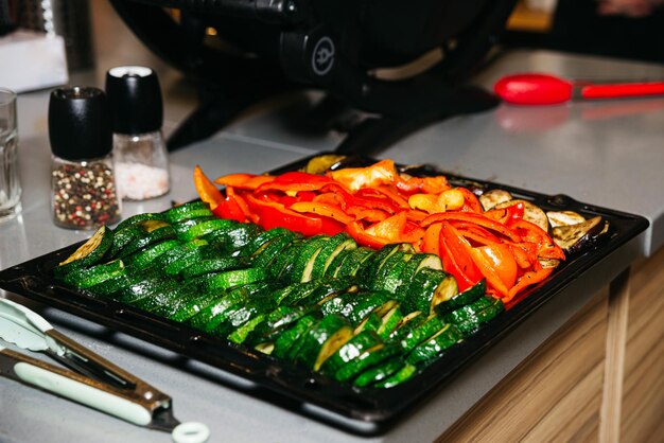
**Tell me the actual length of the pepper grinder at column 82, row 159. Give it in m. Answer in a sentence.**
A ruler laid along the pepper grinder at column 82, row 159 would read about 0.14 meters.

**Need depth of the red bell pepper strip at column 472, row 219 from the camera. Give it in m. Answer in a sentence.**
In camera coordinates, the red bell pepper strip at column 472, row 219 has a depth of 1.30 meters.

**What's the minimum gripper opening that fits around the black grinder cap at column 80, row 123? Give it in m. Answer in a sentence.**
Width-wise, the black grinder cap at column 80, row 123 comes in at 0.06 meters.

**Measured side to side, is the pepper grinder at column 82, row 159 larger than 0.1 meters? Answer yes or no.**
No

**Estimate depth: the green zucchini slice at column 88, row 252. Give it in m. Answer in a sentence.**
The green zucchini slice at column 88, row 252 is at a depth of 1.30 meters.

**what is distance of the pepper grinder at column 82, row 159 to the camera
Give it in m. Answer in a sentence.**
The camera depth at the pepper grinder at column 82, row 159 is 1.43 meters.

